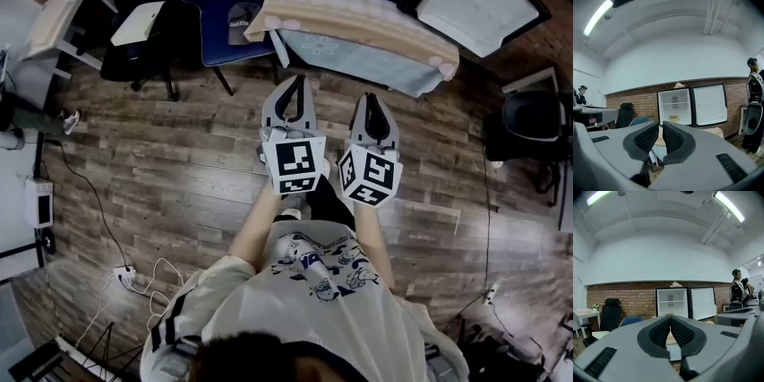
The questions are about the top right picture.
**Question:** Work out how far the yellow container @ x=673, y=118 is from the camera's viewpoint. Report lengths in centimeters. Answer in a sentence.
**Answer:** From the viewpoint of this photo, the yellow container @ x=673, y=118 is 83.5cm away.

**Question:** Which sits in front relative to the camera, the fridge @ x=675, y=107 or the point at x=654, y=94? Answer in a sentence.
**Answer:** The fridge @ x=675, y=107 and the point at x=654, y=94 differ in depth, and the closer of them is the fridge @ x=675, y=107.

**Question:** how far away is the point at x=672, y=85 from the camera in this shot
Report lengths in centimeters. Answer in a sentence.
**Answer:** In camera coordinates, the point at x=672, y=85 has a depth of 118.2cm.

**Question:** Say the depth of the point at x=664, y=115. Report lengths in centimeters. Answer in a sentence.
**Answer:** The distance between the lens and the point at x=664, y=115 is 92.7cm.

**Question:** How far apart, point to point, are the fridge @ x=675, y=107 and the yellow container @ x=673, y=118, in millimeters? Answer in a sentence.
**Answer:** The real-world distance between the fridge @ x=675, y=107 and the yellow container @ x=673, y=118 is approximately 180mm.

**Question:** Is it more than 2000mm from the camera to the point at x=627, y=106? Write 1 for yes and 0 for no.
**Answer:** 0

